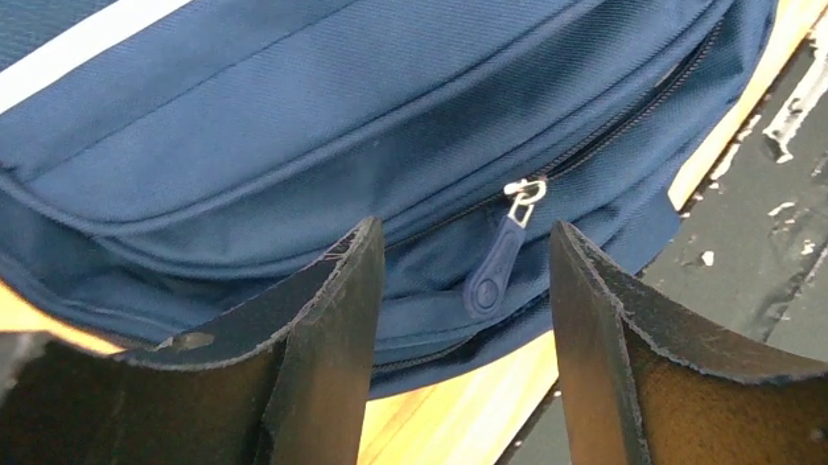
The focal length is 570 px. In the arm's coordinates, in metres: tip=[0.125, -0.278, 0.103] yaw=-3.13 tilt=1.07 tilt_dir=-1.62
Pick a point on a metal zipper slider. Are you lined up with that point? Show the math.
Metal zipper slider: pixel (486, 284)
Where the gripper would land if lowered vertically: (454, 238)
Error right in the image ≈ 0.009 m
Error up in the image ≈ -0.014 m
Image right, in the arm's axes = (cos(yaw), sin(yaw)) = (cos(-3.13), sin(-3.13)) = (-1.000, -0.012)
Image up, in the arm's axes = (-sin(yaw), cos(yaw)) = (0.012, -1.000)
Move = error right × image right + error up × image up = 0.009 × (-1.000, -0.012) + (-0.014) × (0.012, -1.000) = (-0.009, 0.014) m
New position = tip + move = (0.125, -0.278) + (-0.009, 0.014) = (0.116, -0.264) m
Distance to move = √((-0.009)² + 0.014²) = 0.017 m
Lined up (within 0.02 m)? 0.017 < 0.02, so yes
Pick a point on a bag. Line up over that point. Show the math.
Bag: pixel (256, 44)
Where the gripper would land if lowered vertically: (454, 238)
Error right in the image ≈ -0.056 m
Error up in the image ≈ 0.049 m
Image right, in the arm's axes = (cos(yaw), sin(yaw)) = (cos(-3.13), sin(-3.13)) = (-1.000, -0.012)
Image up, in the arm's axes = (-sin(yaw), cos(yaw)) = (0.012, -1.000)
Move = error right × image right + error up × image up = -0.056 × (-1.000, -0.012) + 0.049 × (0.012, -1.000) = (0.057, -0.048) m
New position = tip + move = (0.125, -0.278) + (0.057, -0.048) = (0.182, -0.326) m
Distance to move = √(0.057² + (-0.048)²) = 0.075 m
Already lined up (within 0.02 m)? 0.075 ≥ 0.02, so no
